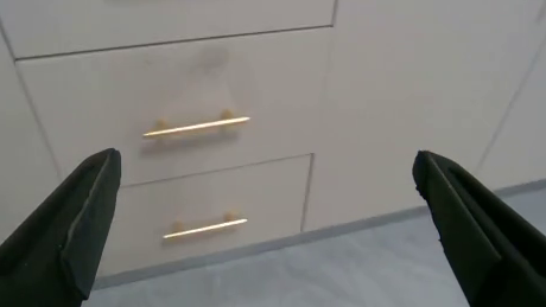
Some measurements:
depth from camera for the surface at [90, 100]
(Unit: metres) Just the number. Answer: 0.498
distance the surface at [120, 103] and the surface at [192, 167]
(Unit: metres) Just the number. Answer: 0.168
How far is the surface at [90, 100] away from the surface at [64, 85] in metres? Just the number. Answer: 0.036
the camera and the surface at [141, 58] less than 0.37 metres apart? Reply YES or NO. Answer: NO
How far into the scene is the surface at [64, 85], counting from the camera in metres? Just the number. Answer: 0.474
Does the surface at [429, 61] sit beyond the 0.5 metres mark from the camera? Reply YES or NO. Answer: YES
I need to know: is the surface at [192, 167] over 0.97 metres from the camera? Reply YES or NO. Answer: NO
